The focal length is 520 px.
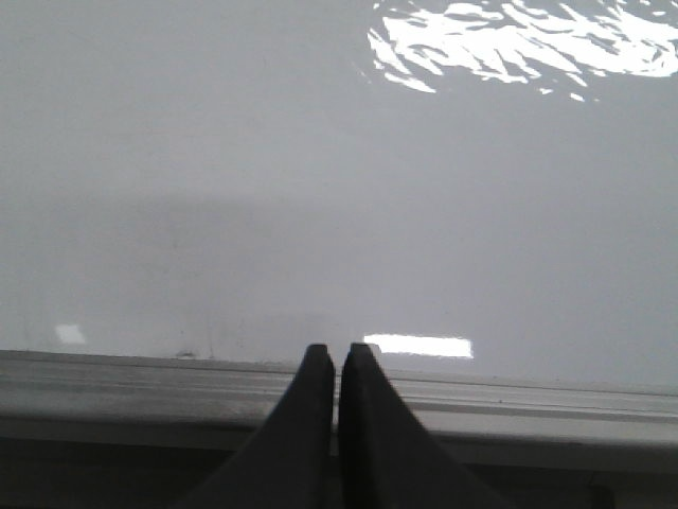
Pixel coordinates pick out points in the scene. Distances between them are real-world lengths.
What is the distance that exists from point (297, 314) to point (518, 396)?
3.02 inches

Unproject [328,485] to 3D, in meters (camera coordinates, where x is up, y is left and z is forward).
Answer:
(-0.031, 0.001, 0.065)

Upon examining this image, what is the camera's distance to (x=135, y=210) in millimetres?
179

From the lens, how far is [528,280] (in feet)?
0.570

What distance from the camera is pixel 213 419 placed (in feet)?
0.510

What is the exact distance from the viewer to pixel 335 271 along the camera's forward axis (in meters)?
0.176

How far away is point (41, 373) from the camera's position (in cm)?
16.3

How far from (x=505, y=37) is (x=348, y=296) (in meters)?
0.105

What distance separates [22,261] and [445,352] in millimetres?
145

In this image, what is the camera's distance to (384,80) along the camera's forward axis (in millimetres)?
181

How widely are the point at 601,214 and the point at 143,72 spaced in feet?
0.536

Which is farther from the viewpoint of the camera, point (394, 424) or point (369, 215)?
point (369, 215)

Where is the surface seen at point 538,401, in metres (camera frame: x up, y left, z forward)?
(-0.054, -0.064, 0.169)

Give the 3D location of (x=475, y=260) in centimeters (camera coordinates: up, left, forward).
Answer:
(-0.9, -4.5, 17.5)

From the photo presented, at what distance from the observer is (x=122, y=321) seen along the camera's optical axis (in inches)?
6.92

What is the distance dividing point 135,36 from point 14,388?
4.86 inches

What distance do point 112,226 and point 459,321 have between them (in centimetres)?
12.1

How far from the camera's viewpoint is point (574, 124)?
17.8cm

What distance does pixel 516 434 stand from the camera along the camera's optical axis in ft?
0.523

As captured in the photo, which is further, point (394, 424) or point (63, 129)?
point (63, 129)
